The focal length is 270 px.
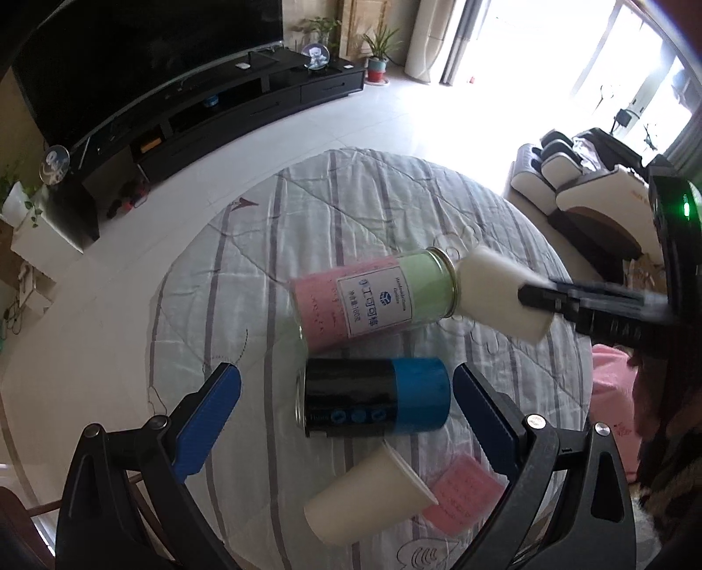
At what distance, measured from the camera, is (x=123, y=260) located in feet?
3.238

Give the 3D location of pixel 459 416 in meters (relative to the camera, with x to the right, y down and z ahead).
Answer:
(0.111, 0.124, 0.225)

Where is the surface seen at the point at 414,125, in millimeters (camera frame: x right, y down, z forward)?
(459, -1076, 1506)

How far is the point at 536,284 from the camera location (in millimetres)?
157

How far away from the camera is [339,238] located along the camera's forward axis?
0.934 feet

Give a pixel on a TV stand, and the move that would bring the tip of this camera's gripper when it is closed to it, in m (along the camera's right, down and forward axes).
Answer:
[198, 114], offset (-0.784, -0.967, 0.937)

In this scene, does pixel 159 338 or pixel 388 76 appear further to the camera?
pixel 388 76

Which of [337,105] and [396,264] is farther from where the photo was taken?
[337,105]

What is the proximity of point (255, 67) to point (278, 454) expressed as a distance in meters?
1.653

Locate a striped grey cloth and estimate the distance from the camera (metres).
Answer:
(351, 211), 0.300 metres

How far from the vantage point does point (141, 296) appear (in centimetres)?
93.9

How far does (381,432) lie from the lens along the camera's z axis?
17.8cm

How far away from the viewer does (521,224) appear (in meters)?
0.324

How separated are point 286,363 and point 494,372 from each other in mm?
211

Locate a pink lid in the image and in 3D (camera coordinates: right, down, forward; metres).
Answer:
(461, 491), at (0.099, 0.173, 0.166)

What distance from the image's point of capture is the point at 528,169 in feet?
3.998

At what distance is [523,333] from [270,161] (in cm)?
138.8

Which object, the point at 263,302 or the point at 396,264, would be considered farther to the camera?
the point at 263,302

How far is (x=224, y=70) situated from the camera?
102.0cm

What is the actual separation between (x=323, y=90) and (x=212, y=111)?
2.383 ft
